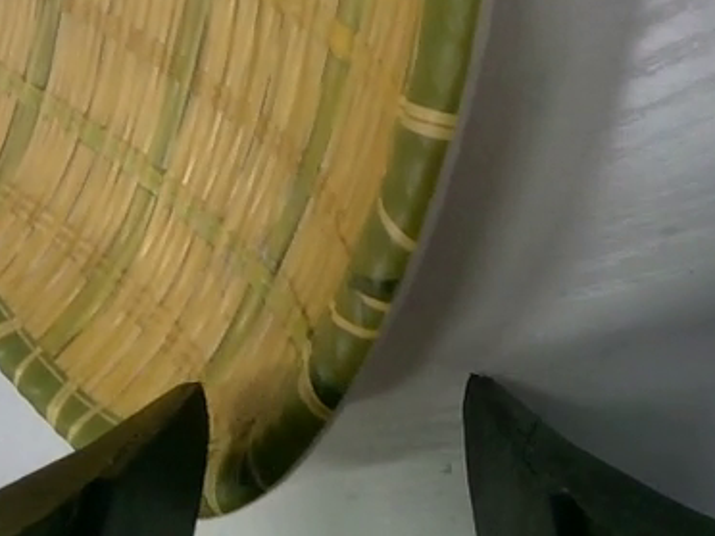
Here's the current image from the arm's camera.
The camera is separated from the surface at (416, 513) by sixteen centimetres.
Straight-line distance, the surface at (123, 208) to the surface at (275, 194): five centimetres.
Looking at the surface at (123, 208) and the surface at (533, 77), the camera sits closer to the surface at (533, 77).
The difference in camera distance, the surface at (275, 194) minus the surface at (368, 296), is four centimetres.
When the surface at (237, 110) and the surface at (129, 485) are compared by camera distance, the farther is the surface at (237, 110).
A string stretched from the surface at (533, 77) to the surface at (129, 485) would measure nine centimetres.
